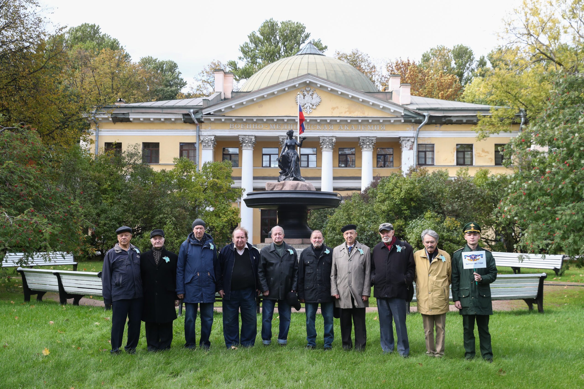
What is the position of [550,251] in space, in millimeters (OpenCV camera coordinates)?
(6003, 1335, 12023)

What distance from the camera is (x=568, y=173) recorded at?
12039 mm

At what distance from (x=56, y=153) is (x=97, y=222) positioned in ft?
22.0

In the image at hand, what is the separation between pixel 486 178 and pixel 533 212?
12644mm

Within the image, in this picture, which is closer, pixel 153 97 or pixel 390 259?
pixel 390 259

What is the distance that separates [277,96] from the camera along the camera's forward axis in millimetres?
35125

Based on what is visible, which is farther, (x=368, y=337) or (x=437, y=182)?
(x=437, y=182)

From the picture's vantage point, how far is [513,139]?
47.1ft

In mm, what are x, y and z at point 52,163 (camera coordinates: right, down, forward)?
(-8112, -1044, 17562)

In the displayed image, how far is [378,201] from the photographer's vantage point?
22172 millimetres

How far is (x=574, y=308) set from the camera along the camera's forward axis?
11141 millimetres

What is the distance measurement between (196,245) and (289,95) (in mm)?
28947

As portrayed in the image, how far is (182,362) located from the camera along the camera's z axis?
21.6 ft

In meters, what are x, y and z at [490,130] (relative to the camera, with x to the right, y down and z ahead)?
(11.49, -3.71, 29.97)

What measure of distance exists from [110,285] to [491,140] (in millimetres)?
33933

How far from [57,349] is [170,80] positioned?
5026cm

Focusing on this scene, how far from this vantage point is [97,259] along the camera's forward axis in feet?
88.1

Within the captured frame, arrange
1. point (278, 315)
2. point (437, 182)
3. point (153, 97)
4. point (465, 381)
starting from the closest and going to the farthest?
point (465, 381) → point (278, 315) → point (437, 182) → point (153, 97)

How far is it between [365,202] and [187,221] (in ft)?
27.1

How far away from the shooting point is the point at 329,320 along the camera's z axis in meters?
7.43

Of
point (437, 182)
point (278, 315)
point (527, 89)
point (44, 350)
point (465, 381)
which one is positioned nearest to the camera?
point (465, 381)

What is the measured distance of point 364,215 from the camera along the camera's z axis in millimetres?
21875

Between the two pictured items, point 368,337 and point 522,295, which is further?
point 522,295
